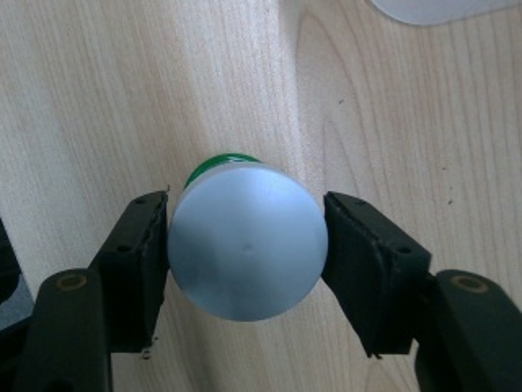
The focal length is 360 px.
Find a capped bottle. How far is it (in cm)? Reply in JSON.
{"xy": [245, 245], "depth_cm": 8.1}
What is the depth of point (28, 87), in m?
0.130
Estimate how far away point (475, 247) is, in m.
0.146
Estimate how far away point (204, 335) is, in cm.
15.1
